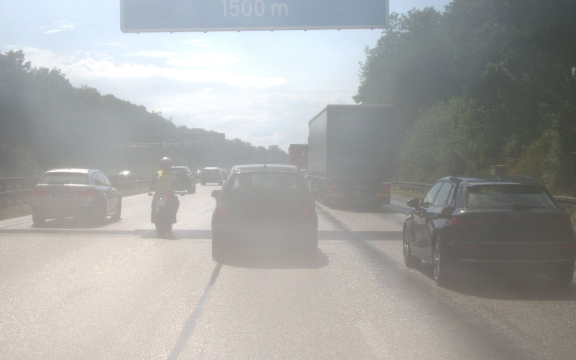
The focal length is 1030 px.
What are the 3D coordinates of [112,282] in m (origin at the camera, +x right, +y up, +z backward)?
(-2.28, -1.38, -13.49)

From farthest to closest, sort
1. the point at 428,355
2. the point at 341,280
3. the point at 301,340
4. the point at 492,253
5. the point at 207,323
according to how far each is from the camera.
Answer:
the point at 341,280 > the point at 492,253 > the point at 207,323 > the point at 301,340 > the point at 428,355

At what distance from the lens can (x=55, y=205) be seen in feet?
84.6

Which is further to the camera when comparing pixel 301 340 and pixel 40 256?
pixel 40 256

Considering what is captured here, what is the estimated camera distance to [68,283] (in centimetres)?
1358

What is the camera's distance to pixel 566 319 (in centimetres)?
1047

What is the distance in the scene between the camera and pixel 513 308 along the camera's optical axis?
11.8 metres

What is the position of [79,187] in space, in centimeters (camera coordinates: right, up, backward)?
(-521, -29, -2588)

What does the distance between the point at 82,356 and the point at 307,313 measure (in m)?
3.17

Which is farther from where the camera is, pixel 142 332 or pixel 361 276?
pixel 361 276

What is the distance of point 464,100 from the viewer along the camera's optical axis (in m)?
79.4

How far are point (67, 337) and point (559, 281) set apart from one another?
21.2 ft

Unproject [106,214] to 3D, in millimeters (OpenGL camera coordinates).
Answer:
(-4551, -969, -26053)

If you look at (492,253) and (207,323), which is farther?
(492,253)

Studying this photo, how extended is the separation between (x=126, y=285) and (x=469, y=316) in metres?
4.74

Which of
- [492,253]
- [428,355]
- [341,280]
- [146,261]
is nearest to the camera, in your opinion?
[428,355]

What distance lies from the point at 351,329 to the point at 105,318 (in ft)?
8.16

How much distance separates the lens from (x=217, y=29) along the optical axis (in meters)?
30.6

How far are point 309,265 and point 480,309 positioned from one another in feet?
16.2

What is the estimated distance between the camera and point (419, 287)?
13.4m

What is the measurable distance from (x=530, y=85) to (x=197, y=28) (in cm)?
3093

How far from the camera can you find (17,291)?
12.5 m

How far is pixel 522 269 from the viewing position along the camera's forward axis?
12441mm
